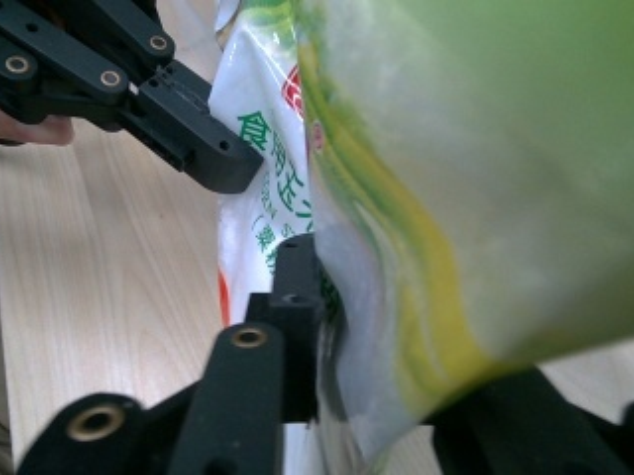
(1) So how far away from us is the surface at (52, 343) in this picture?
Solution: Somewhere near 21.2 centimeters.
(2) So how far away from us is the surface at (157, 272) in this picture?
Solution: Somewhere near 23.1 centimeters.
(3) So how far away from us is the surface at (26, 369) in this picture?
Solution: Somewhere near 20.5 centimeters.
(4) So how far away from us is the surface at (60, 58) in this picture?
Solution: Somewhere near 13.7 centimeters.
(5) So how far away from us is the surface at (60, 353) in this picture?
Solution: Somewhere near 20.8 centimeters.
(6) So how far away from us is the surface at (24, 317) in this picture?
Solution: Somewhere near 22.2 centimeters.
